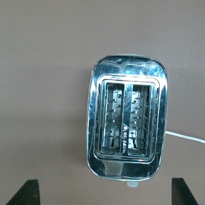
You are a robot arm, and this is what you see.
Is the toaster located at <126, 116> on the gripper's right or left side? Right.
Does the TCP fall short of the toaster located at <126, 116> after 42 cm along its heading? No.
